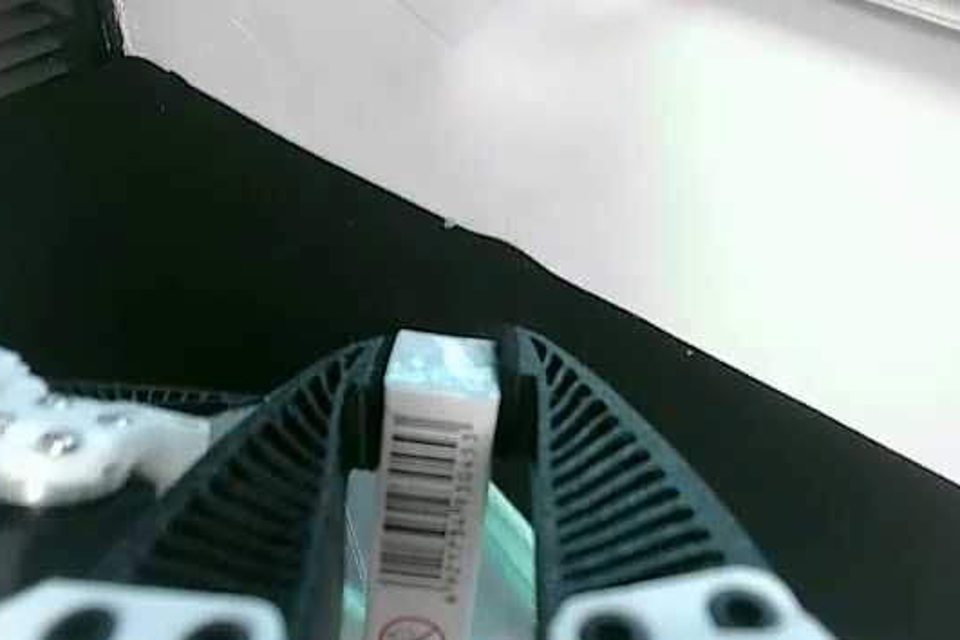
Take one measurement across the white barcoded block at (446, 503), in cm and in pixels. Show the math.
Real size ≈ 1.6 cm
Edge pixels: (377, 497), (485, 507)
Size in pixels = √((485 − 377)² + (507 − 497)²) = 108 px
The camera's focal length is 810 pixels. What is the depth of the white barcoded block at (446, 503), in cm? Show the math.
Distance from the camera = focal length × real size / size in pixels = 810 × 1.6 / 108 = 12.0 cm
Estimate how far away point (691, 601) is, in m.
0.078
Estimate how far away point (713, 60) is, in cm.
36.5
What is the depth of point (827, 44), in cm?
32.9
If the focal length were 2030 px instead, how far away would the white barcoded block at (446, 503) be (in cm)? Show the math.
Distance from the camera = focal length × real size / size in pixels = 2030 × 1.6 / 108 = 30.1 cm
